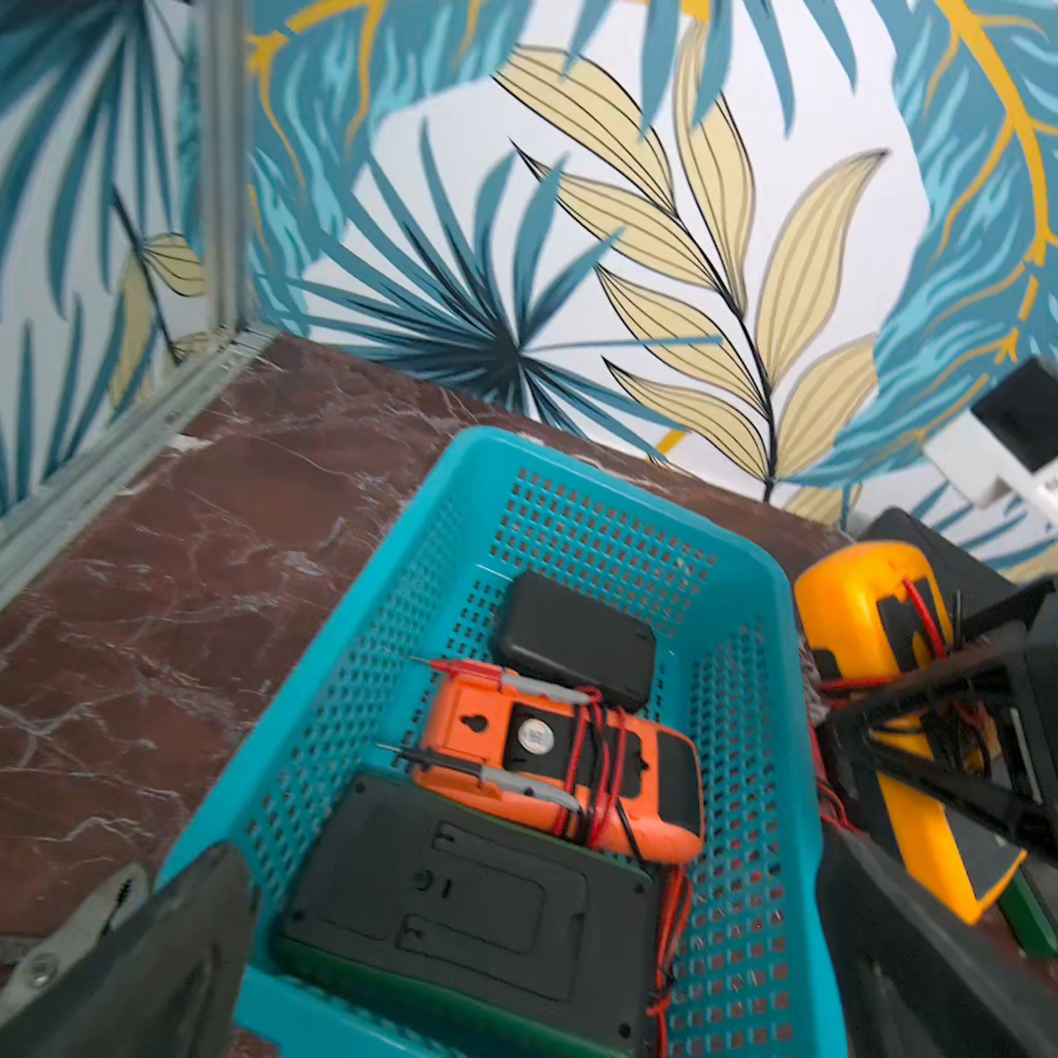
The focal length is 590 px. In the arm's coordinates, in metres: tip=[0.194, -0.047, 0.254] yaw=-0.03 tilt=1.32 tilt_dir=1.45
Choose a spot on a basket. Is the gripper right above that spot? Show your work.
Basket: pixel (607, 513)
Spot straight below the gripper: below the image
Error right in the image ≈ 0.118 m
Error up in the image ≈ 0.304 m
Image right, in the arm's axes = (cos(yaw), sin(yaw)) = (cos(-0.03), sin(-0.03)) = (1.000, -0.030)
Image up, in the arm's axes = (-sin(yaw), cos(yaw)) = (0.030, 1.000)
Move = error right × image right + error up × image up = 0.118 × (1.000, -0.030) + 0.304 × (0.030, 1.000) = (0.127, 0.300) m
Target = tip + move = (0.194, -0.047) + (0.127, 0.300) = (0.321, 0.253) m
Distance to move = √(0.127² + 0.300²) = 0.326 m
Lined up (within 0.02 m)? 0.326 ≥ 0.02, so no
